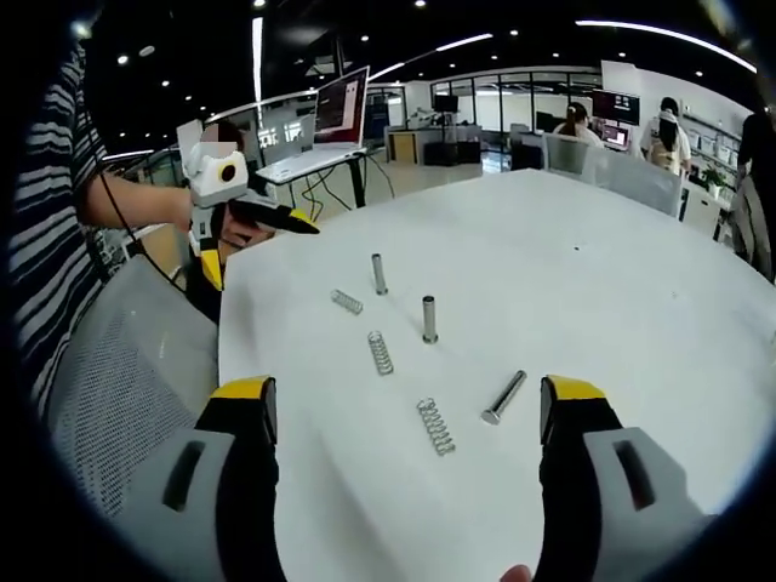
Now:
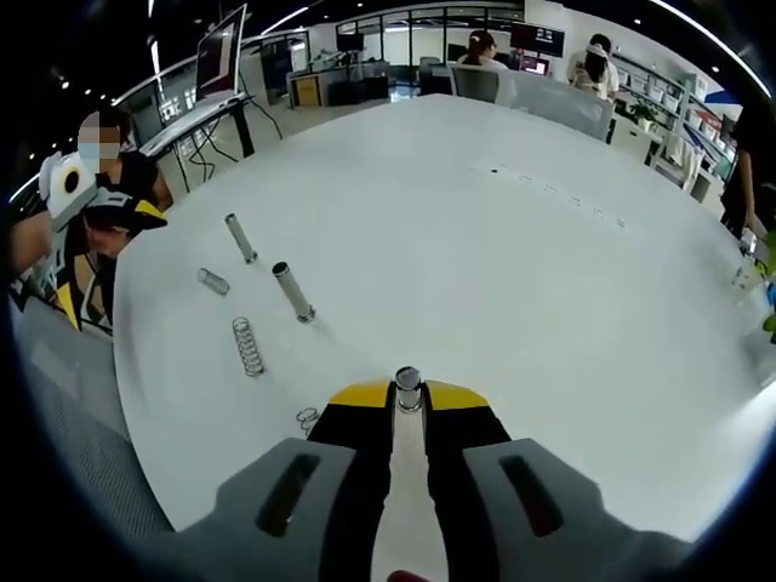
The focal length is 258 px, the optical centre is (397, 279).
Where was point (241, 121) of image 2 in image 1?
[356, 172]
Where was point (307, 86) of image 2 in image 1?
[403, 142]
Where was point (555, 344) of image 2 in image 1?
[610, 382]
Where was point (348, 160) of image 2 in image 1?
[461, 226]
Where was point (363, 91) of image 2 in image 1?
[456, 154]
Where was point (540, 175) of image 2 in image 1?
[616, 251]
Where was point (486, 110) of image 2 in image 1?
[575, 186]
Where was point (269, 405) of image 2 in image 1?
[393, 397]
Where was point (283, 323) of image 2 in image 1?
[410, 341]
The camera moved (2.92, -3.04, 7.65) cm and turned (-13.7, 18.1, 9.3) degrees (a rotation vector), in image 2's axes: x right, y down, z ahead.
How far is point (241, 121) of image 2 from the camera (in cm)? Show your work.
Match in image 1: (356, 172)
Lens distortion: too large to triangulate
Depth by eye ≈ 61.8 cm
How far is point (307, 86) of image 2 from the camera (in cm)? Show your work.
Match in image 1: (403, 142)
Lens distortion: too large to triangulate
Depth by eye ≈ 347.2 cm
